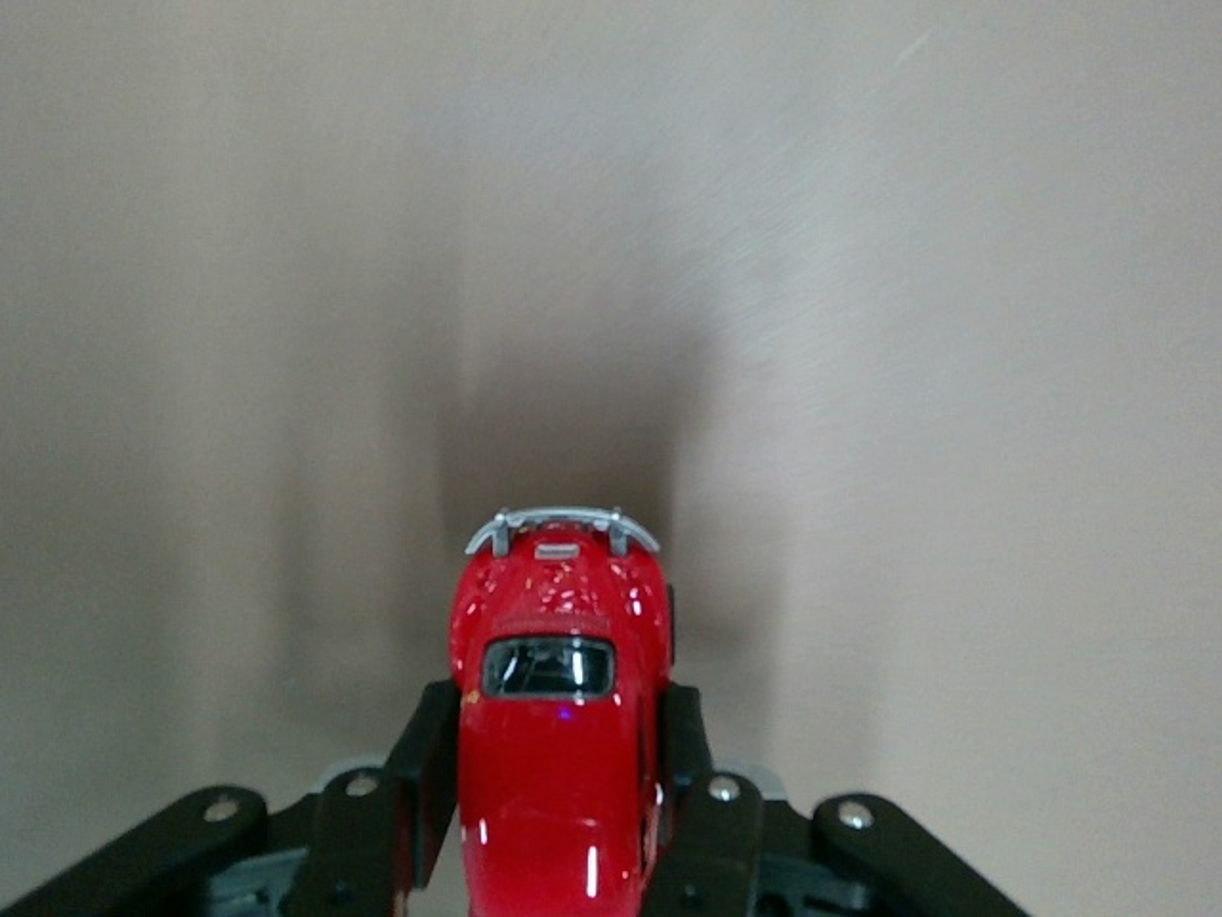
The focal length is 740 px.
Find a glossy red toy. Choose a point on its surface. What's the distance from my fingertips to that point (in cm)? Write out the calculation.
Where the fingertips would meet: at (567, 730), depth ≈ 16.4 cm
Glossy red toy: at (558, 734), depth ≈ 13.4 cm
Forward = object depth − fingertip depth = 13.4 − 16.4 = -3.0 cm
Right of the fingertips ≈ 0.0 cm
Down from the fingertips ≈ -1.0 cm
Distance = √(forward² + right² + down²) = √((-3.0)² + 0.0² + (-1.0)²) = 3.2 cm
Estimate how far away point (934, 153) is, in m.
0.165
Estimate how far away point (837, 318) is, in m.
0.171
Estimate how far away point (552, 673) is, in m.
0.137
